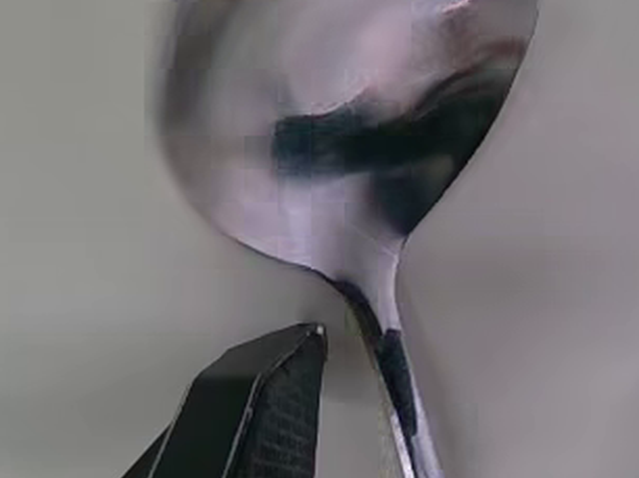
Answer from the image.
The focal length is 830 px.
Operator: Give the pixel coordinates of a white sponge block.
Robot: can't see any white sponge block
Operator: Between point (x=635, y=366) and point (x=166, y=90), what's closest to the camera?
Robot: point (x=166, y=90)
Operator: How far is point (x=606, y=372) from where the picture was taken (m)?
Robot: ~0.114 metres
